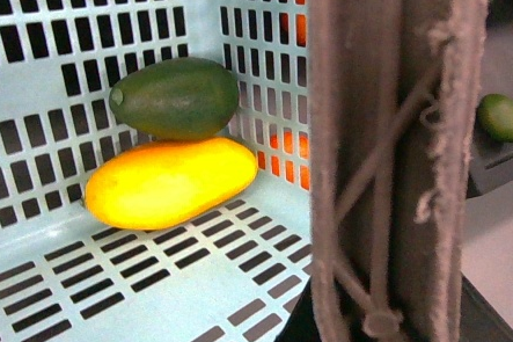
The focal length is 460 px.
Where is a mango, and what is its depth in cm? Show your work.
Location: (168, 181)
Edge pixels: (83, 194), (256, 175)
Size in pixels = √((256 - 83)² + (194 - 175)²) = 174 px
Real size ≈ 11.2 cm
Distance from the camera = focal length × real size / size in pixels = 460 × 11.2 / 174 = 29.6 cm
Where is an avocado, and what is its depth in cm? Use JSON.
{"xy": [175, 96], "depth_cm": 29.4}
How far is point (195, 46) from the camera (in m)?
0.34
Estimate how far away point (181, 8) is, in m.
0.33
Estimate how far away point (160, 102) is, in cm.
28.9
